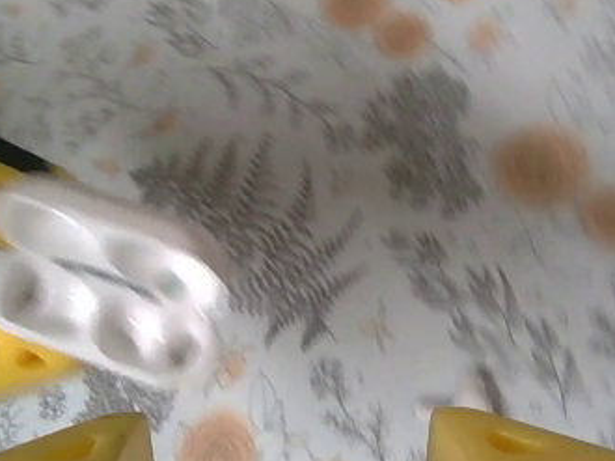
**please estimate depth for the open case at (105, 288)
Report lengths in m. A rough figure will do.**
0.18 meters

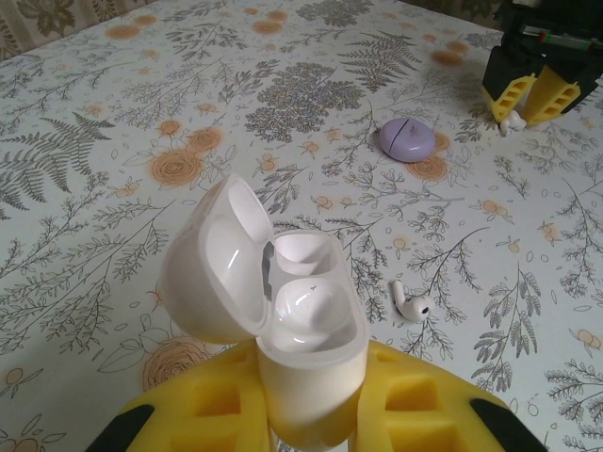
**please estimate depth for the purple disc at (406, 138)
Report lengths in m. A rough figure will do.**
0.32 meters

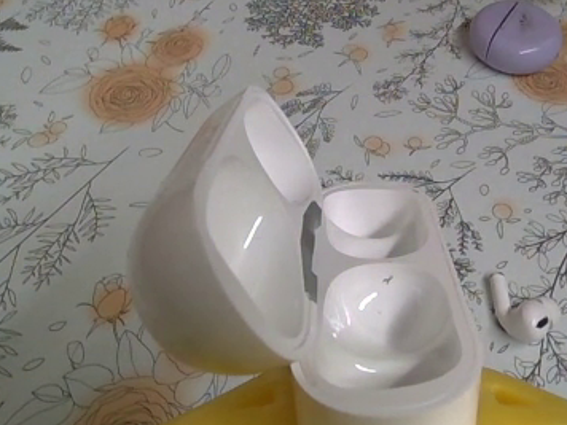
**please estimate depth for point (563, 217)
Report lengths in m. A rough figure will do.**
0.26 meters

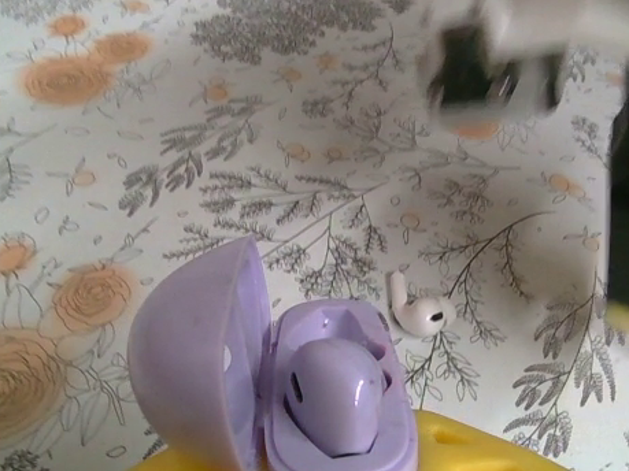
**please estimate depth for the white earbud at (421, 312)
Report lengths in m. A rough figure will do.**
0.20 meters

